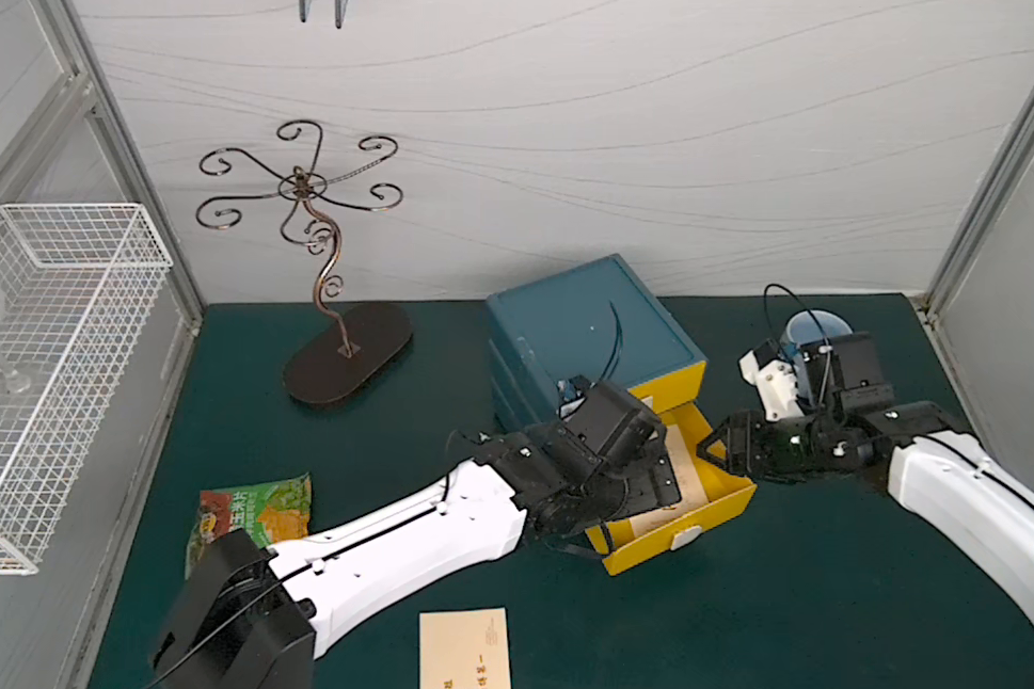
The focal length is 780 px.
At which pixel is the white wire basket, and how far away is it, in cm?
(15, 348), 68.0 cm
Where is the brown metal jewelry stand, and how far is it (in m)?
(338, 367), 1.130 m
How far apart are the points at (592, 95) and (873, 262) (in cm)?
53.9
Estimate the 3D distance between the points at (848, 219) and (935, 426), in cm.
63.1
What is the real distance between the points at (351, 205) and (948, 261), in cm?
89.9
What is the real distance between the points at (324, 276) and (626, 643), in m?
0.60
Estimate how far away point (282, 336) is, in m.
1.18
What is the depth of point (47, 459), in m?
0.62
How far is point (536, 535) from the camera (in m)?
0.59
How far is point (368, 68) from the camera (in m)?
0.97
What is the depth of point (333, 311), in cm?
108.0
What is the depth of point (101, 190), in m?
1.01
